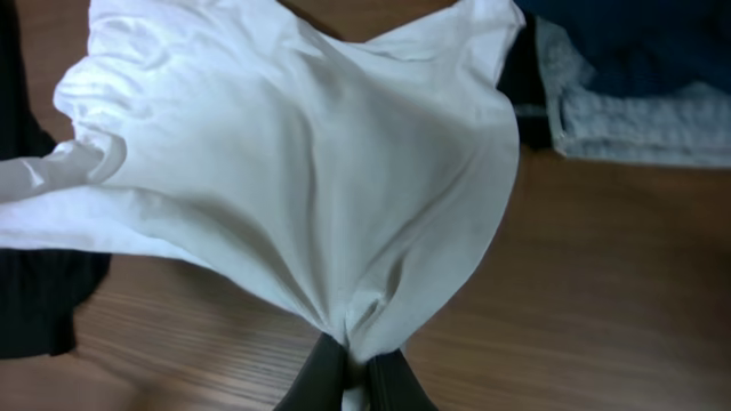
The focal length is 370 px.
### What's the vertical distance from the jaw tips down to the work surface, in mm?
326 millimetres

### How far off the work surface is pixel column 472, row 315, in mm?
0 millimetres

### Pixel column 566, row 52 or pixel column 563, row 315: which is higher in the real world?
pixel column 566, row 52

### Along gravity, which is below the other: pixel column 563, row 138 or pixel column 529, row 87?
pixel column 529, row 87

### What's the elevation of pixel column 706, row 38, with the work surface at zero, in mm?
109 millimetres

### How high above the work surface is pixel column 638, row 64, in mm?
98 millimetres

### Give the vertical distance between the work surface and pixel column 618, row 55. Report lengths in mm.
100 millimetres

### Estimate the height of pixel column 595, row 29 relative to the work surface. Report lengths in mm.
113 millimetres

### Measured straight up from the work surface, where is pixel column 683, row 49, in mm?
106 millimetres

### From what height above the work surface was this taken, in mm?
417 millimetres

